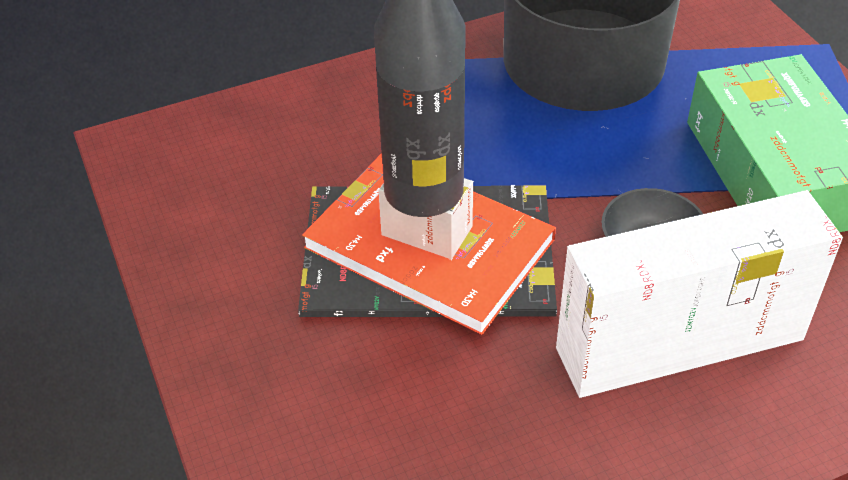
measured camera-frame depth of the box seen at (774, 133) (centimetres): 112.3
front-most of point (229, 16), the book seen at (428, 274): book seen at (428, 274)
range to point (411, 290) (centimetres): 105.7
